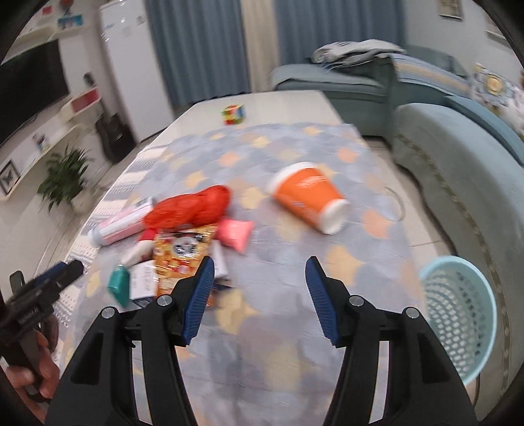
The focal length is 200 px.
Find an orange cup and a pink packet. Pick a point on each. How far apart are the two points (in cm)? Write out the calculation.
Orange cup: pixel (308, 197), depth: about 27.4 cm
Pink packet: pixel (234, 233), depth: about 27.9 cm
Offset in the image plane: about 11.4 cm
Depth offset = 27.9 - 27.4 = 0.5 cm
Total distance = sqrt(offset in the image plane^2 + depth offset^2) = sqrt(11.4^2 + 0.5^2) = 11.4 cm
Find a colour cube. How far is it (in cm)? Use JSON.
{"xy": [234, 114], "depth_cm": 61.5}
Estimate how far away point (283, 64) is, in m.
1.695
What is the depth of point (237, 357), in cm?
17.8
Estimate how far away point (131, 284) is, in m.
0.208
